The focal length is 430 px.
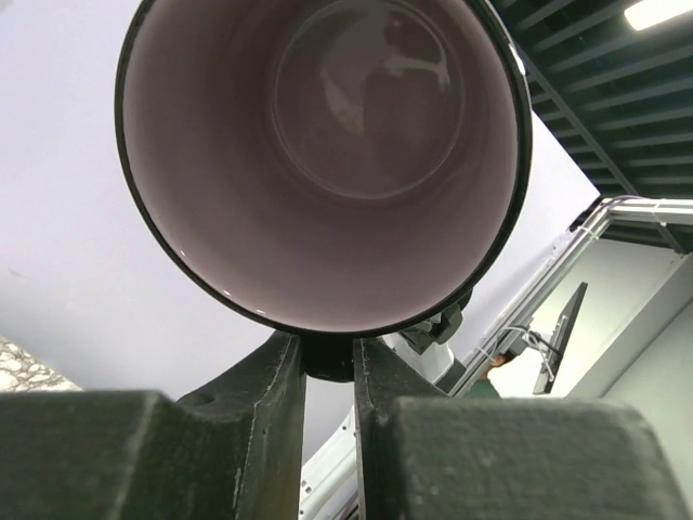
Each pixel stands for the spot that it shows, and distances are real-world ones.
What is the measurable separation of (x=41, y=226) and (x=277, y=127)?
770 mm

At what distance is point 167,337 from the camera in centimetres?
79.1

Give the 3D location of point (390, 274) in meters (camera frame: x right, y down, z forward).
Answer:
(0.012, 0.003, 0.124)

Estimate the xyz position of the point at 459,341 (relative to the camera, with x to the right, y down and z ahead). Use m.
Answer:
(0.232, 0.161, 0.891)

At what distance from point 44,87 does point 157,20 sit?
79.6 cm

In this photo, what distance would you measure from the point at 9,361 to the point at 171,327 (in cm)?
24.3

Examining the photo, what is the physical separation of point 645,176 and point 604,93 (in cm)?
60.7

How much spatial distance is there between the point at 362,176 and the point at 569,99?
2.974m

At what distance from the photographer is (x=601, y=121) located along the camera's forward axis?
2.535 m

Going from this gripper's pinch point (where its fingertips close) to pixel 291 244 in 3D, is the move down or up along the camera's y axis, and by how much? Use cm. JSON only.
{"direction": "up", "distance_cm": 2.5}

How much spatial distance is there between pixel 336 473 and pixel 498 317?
0.508 meters

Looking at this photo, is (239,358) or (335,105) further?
(239,358)

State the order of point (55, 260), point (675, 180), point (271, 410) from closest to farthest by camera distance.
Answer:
point (271, 410) < point (55, 260) < point (675, 180)

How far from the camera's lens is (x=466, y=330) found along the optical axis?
0.890 meters

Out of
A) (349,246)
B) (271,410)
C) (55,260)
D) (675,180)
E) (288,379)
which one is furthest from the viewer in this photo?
(675,180)

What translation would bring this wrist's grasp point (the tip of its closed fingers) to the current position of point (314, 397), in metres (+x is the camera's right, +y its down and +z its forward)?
(-0.064, 0.246, 0.702)

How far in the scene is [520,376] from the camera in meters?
2.040

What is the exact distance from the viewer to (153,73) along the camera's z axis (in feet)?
0.327

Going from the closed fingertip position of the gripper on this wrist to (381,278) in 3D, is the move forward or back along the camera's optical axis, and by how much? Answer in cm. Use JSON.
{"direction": "back", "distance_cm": 2.5}

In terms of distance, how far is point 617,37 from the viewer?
2.044m

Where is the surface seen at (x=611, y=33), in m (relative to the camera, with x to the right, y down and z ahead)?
(1.282, -1.136, 2.053)

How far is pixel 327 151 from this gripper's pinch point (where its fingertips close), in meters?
0.059

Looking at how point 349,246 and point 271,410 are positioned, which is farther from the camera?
point 349,246

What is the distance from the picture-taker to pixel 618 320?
3.038m

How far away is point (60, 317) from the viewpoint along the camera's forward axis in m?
0.753

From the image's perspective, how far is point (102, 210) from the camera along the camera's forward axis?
29.09 inches

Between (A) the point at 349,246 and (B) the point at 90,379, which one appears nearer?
(A) the point at 349,246
